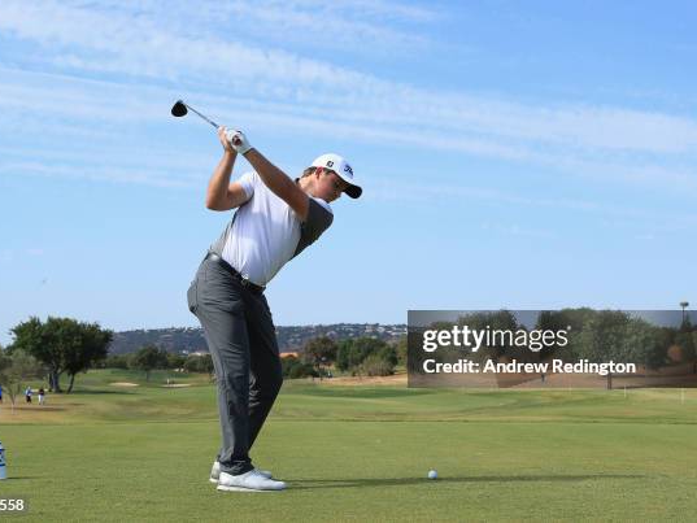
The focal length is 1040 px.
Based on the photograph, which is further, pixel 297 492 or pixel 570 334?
pixel 570 334

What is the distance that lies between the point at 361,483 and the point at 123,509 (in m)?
2.15

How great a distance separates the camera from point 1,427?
21.9m

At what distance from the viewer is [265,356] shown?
780cm

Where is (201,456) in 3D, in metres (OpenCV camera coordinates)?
(-1.62, 2.15, 11.52)

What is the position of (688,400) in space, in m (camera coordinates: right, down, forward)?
(18.54, 7.57, 57.16)

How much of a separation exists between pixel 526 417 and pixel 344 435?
23.7m

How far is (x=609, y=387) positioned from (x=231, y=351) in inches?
2430

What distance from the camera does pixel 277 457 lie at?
37.6 ft

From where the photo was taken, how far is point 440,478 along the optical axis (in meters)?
8.02

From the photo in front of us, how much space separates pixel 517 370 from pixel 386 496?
6199 centimetres

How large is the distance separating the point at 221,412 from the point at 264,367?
2.19ft

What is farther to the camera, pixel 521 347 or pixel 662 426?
pixel 521 347

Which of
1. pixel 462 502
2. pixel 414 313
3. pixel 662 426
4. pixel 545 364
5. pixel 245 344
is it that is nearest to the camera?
pixel 462 502

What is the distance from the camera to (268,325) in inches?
303

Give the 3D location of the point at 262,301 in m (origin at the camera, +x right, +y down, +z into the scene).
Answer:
(-0.62, 0.29, 7.58)

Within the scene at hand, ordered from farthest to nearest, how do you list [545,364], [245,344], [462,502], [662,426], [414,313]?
1. [545,364]
2. [414,313]
3. [662,426]
4. [245,344]
5. [462,502]

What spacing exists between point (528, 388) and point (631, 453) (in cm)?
5608

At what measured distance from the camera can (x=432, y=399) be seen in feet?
231

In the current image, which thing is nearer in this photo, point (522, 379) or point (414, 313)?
point (414, 313)

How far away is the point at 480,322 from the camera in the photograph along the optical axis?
192 feet

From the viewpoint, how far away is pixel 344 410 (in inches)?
2060

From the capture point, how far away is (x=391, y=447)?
1390cm
